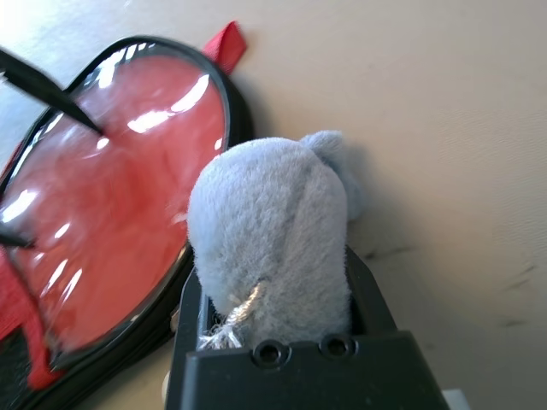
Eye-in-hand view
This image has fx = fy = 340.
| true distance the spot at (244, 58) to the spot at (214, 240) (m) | 0.17 |
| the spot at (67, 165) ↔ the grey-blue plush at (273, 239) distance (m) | 0.21 |
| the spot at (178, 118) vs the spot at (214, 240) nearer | spot at (214, 240) |
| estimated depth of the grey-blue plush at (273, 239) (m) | 0.09 |
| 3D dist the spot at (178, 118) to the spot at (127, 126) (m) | 0.04 |
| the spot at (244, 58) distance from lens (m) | 0.22 |
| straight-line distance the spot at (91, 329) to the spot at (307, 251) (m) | 0.15 |
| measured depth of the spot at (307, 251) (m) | 0.09 |
